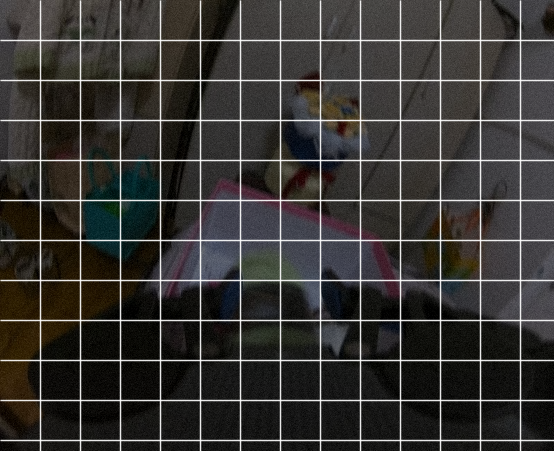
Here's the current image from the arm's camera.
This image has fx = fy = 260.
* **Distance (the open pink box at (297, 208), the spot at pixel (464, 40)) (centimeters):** 107.9
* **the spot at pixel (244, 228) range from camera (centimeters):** 30.5
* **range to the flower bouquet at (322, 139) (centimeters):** 62.9
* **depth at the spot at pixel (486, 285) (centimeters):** 62.3
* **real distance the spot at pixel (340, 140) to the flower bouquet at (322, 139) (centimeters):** 5.3
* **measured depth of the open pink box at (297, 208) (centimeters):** 28.7
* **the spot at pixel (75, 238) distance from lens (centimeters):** 91.0
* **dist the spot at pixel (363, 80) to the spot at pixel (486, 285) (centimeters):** 82.3
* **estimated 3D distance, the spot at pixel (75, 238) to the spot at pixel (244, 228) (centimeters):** 108.3
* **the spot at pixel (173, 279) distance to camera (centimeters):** 15.0
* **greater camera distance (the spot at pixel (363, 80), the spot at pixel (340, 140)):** spot at pixel (363, 80)
